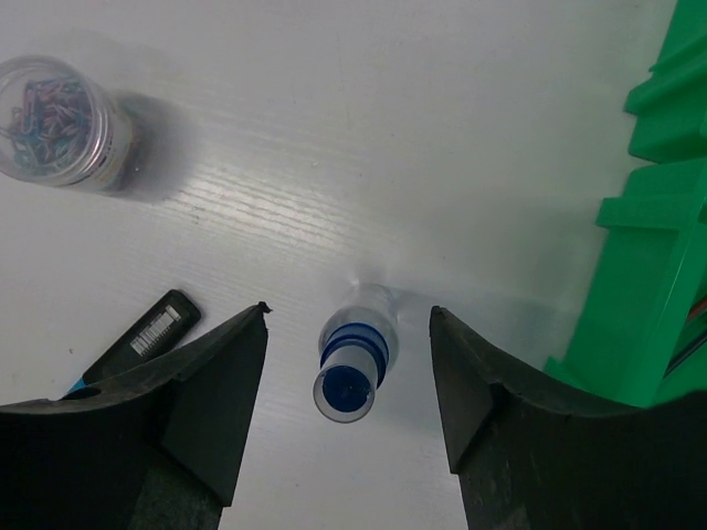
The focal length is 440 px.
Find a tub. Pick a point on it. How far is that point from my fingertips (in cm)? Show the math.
Where the fingertips would meet: at (346, 317), depth ~ 14.9 cm
Tub: at (61, 122), depth ~ 19.7 cm
Ahead = object depth - fingertip depth = 19.7 - 14.9 = 4.8 cm
Right of the fingertips ~ -13.3 cm
Down from the fingertips ~ -8.3 cm
Distance = sqrt(ahead**2 + right**2 + down**2) = sqrt(4.8**2 + (-13.3)**2 + (-8.3)**2) = 16.4 cm
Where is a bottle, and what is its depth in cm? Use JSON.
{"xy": [354, 356], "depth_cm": 12.6}
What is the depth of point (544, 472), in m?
0.055
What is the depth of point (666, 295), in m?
0.158
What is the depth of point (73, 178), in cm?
20.1
